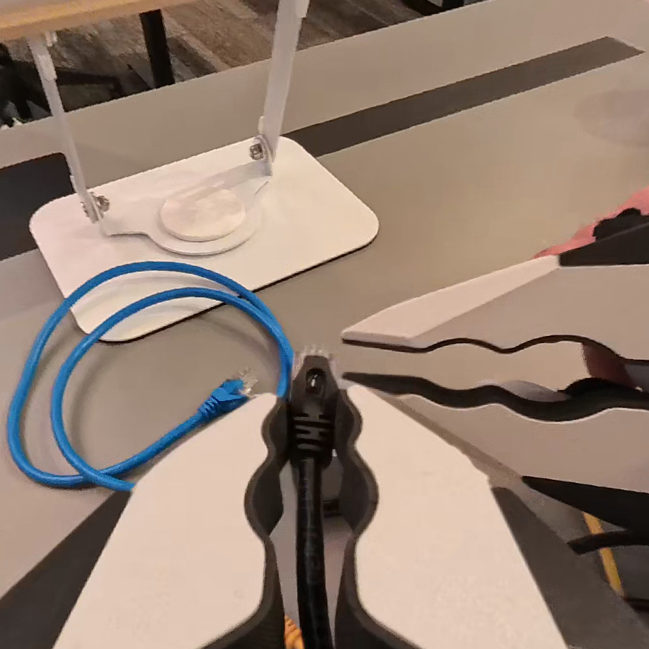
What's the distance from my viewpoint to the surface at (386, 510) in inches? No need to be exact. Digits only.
3
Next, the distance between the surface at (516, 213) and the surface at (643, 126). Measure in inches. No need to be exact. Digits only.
7
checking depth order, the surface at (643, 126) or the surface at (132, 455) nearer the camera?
surface at (132, 455)
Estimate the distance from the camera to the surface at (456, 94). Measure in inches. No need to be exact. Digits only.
22
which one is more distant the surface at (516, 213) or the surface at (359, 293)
surface at (516, 213)
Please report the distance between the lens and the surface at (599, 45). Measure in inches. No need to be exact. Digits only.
26
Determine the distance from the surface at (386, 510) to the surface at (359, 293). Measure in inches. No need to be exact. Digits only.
11
